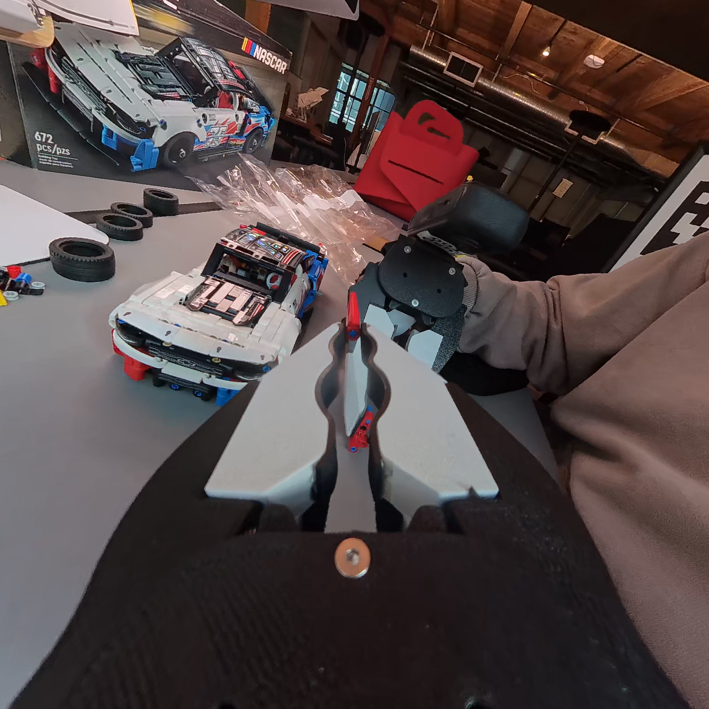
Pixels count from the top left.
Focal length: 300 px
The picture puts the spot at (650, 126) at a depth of 4769 millimetres.
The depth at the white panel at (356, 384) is 221 millimetres.
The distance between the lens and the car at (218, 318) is 217 millimetres.
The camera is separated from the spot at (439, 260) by 237 millimetres.
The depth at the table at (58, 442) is 161 millimetres.
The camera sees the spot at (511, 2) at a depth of 4063 millimetres.
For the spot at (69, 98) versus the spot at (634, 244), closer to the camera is the spot at (69, 98).
